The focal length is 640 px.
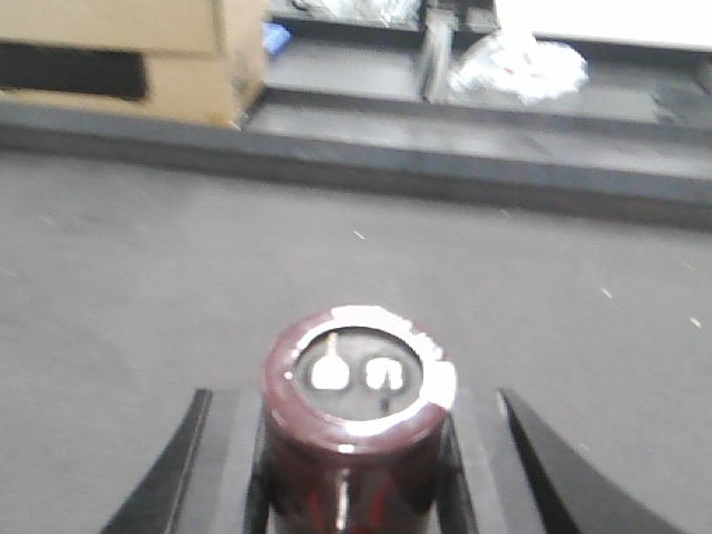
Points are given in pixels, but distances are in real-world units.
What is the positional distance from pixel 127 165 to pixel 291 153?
25.4 cm

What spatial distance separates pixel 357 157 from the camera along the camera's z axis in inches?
34.72

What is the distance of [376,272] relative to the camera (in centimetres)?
75.9

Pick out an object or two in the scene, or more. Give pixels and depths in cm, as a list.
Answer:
- capacitor [356,414]: 9.9 cm

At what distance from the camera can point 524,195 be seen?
877 millimetres

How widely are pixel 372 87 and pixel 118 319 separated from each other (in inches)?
40.27

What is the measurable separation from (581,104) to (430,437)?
1535 mm

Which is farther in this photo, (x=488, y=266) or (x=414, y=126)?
(x=414, y=126)

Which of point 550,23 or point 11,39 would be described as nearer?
point 11,39

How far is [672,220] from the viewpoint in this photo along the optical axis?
86.9 centimetres

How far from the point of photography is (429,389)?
0.104 metres

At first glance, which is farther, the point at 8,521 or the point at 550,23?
the point at 550,23

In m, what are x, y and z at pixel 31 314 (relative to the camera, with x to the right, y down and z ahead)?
(-0.340, 0.050, 0.670)

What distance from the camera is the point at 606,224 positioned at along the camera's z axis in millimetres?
869

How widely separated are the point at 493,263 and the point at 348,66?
1026 mm

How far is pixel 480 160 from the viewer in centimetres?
85.4

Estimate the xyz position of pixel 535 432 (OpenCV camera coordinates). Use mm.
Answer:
(27, 25, 97)

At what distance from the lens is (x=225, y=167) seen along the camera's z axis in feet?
3.041
